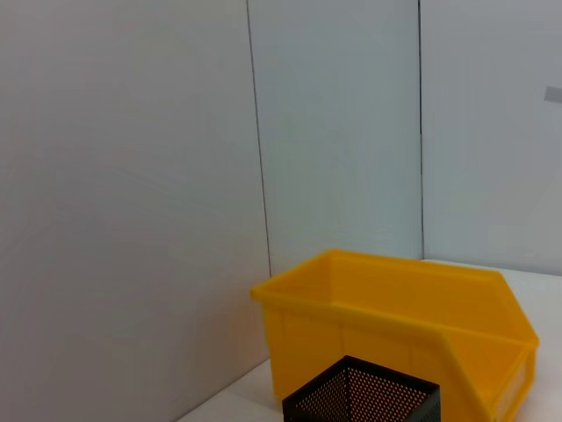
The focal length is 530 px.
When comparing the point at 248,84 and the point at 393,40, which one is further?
the point at 393,40

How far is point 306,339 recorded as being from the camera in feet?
1.536

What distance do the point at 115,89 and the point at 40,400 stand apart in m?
0.241

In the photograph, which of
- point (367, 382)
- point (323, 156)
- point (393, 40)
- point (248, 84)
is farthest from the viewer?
point (393, 40)

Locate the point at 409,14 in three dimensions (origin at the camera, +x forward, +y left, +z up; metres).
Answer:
(0.802, -0.200, 0.295)

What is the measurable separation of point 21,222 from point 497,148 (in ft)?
2.187

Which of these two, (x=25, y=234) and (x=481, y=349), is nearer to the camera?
(x=25, y=234)

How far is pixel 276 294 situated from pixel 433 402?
18.3 centimetres

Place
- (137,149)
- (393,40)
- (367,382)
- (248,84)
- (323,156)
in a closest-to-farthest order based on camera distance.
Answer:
(367,382), (137,149), (248,84), (323,156), (393,40)

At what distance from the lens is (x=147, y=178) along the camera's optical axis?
453 mm

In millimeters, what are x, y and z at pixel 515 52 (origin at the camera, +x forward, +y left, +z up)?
(755, -336, 225)

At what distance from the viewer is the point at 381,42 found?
745mm

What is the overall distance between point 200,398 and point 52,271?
21.4cm

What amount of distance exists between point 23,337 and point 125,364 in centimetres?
9.6

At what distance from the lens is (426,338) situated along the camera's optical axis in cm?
39.0

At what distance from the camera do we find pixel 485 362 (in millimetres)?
494

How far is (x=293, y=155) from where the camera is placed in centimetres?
61.1

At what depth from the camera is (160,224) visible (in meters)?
0.468

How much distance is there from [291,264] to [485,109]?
1.305 ft

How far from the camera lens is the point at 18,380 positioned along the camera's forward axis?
0.382m

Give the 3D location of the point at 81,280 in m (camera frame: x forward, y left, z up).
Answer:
(0.413, 0.149, -0.052)

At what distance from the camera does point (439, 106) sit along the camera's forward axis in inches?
32.75

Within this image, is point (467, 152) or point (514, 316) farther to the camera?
point (467, 152)
